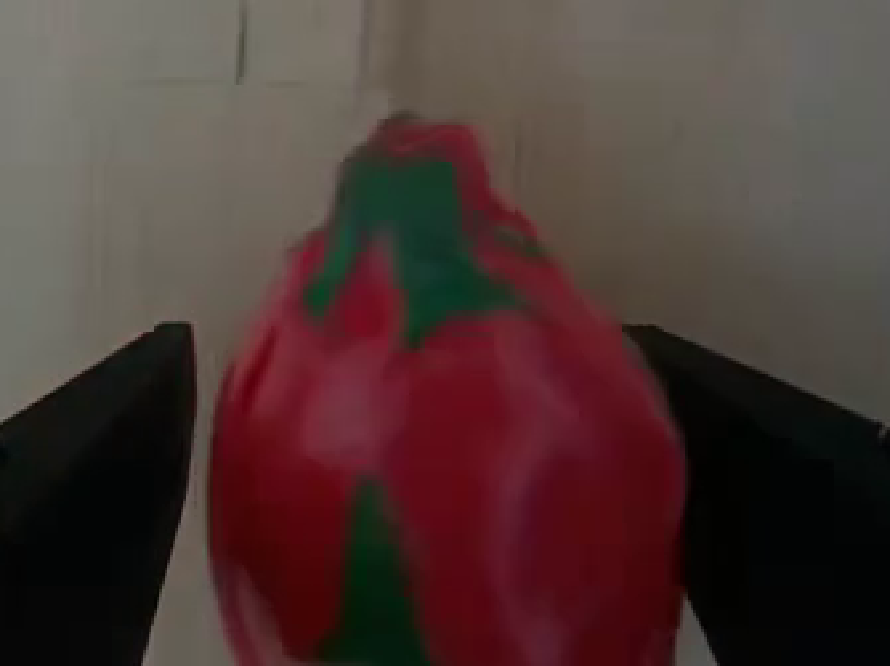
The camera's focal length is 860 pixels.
distance gripper fingertips→the red fruit at (450, 463)? Round it.
about 4 cm
